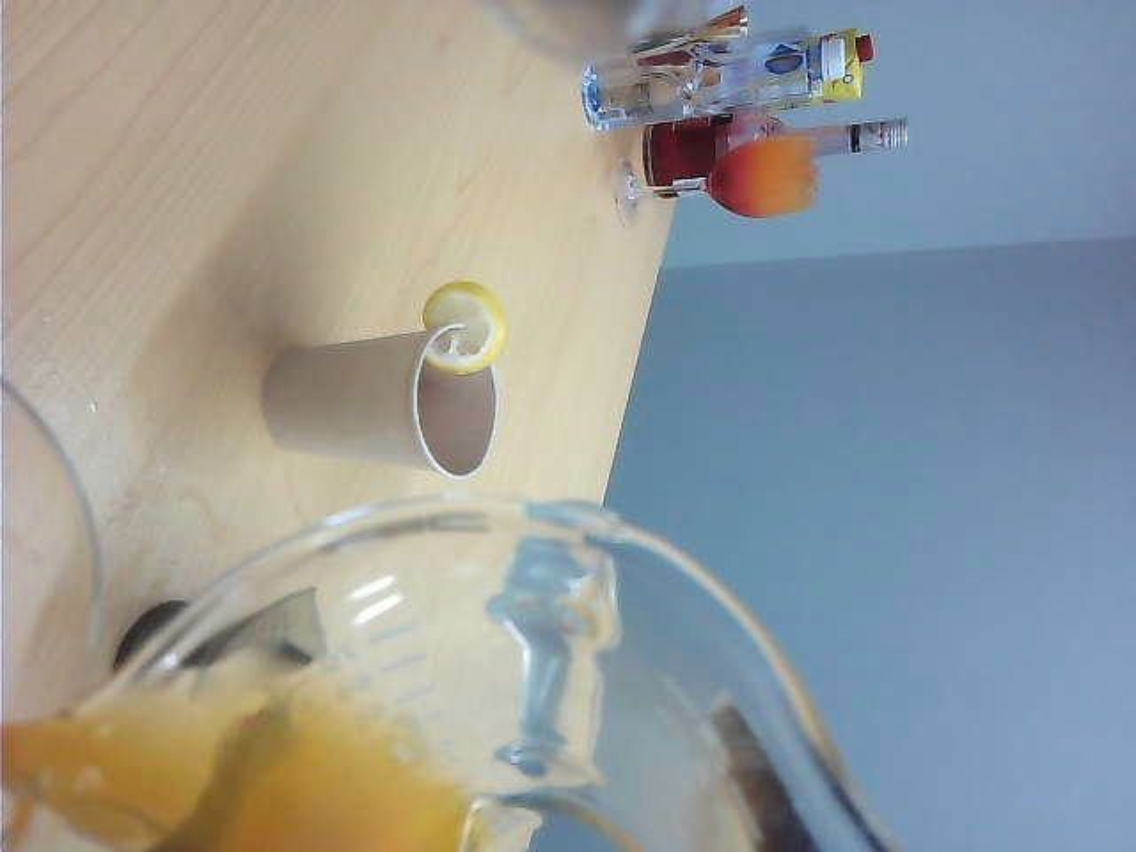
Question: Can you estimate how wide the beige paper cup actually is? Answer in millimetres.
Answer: 57

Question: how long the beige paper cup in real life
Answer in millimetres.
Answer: 111

